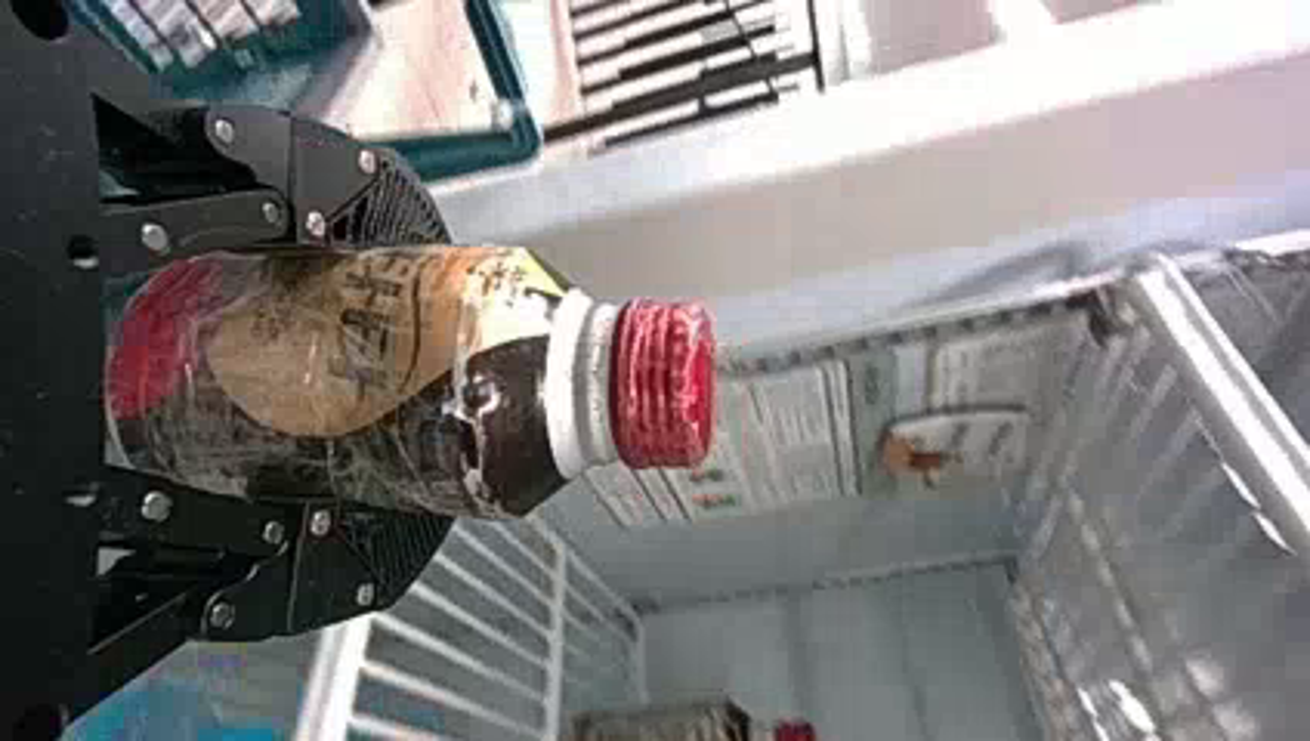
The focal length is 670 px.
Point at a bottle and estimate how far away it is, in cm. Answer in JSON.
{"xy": [403, 378], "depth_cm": 11.9}
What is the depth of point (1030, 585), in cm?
43.1
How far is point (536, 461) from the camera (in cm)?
12.0
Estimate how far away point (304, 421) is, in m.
0.123
